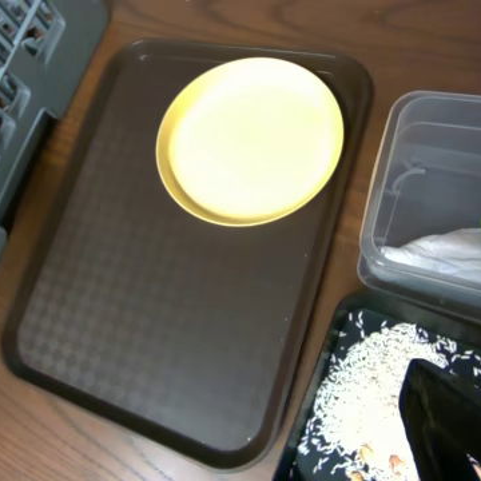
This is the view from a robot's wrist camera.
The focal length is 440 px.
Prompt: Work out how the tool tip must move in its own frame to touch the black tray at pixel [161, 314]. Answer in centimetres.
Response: left by 2.2 / down by 17.3 / forward by 28.4

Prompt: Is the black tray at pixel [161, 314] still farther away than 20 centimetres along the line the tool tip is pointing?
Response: Yep

